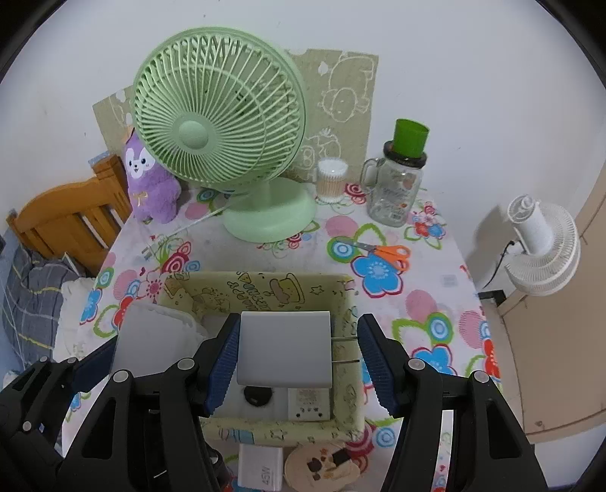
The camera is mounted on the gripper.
Can you tell how far the cotton-swab tub at x=332, y=179 is from the camera? approximately 400 mm
Say the depth of the surface at x=275, y=319. approximately 112 mm
Find the distance between the purple plush at x=150, y=189 and the camera. approximately 367 mm
Need to know the nearer one: the green desk fan at x=219, y=136 or the surface at x=235, y=107. the surface at x=235, y=107
how far between the green desk fan at x=219, y=136 and the purple plush at x=150, y=189 approximately 272 mm
Where along the depth axis is the grey plug-in charger at x=284, y=344, counting from the camera? approximately 105 mm
Which is at a greater distance from the camera, the white adapter at x=309, y=403 or the container at x=151, y=333? the white adapter
Find the depth of the surface at x=380, y=324. approximately 292 mm
